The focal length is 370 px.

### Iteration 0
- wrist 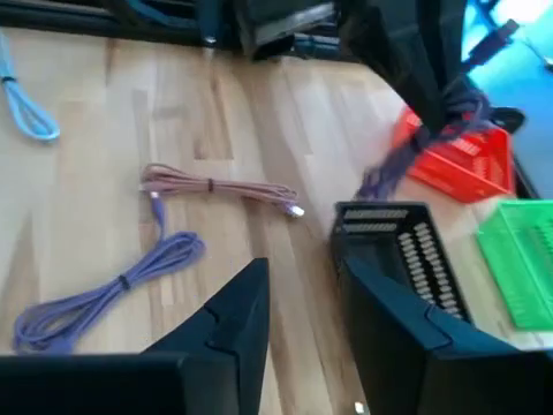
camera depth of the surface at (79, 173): 36 centimetres.
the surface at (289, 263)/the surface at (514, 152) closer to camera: The surface at (289, 263).

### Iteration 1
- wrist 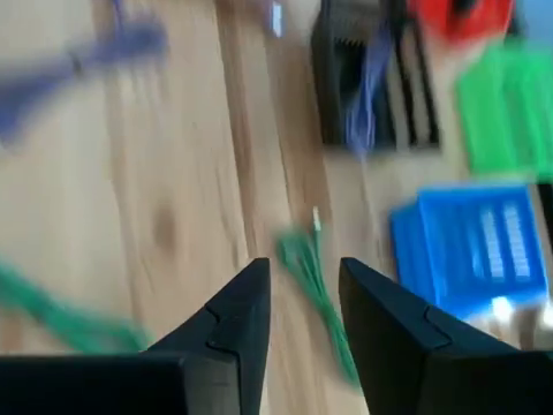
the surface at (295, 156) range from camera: 35 centimetres.
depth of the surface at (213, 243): 30 centimetres.
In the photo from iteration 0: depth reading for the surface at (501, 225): 43 centimetres.
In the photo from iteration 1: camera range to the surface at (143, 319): 27 centimetres.

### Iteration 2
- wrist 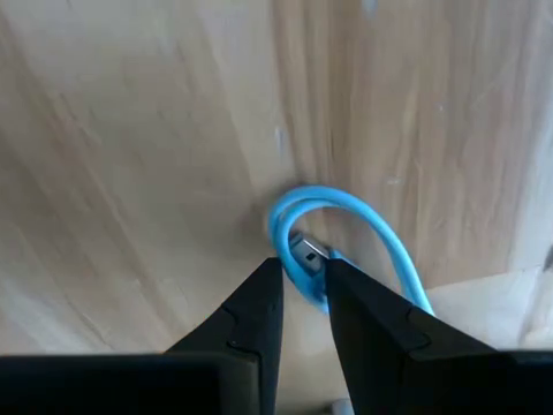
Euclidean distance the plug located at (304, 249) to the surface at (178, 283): 4 centimetres.

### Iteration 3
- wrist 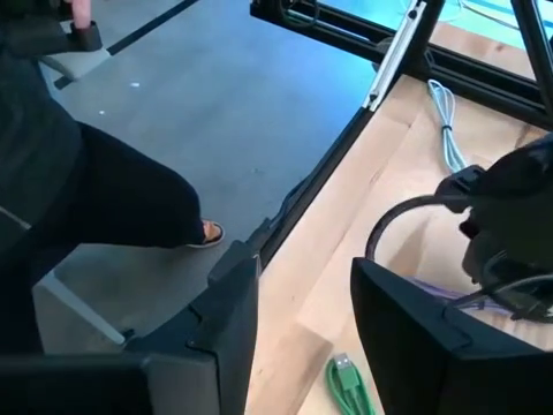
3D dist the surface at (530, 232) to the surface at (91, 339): 127 centimetres.
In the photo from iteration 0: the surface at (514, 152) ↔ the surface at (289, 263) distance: 41 centimetres.
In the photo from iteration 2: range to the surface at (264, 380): 6 centimetres.
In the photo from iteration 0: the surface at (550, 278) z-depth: 47 centimetres.
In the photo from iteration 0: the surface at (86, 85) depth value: 41 centimetres.
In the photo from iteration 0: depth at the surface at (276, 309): 35 centimetres.
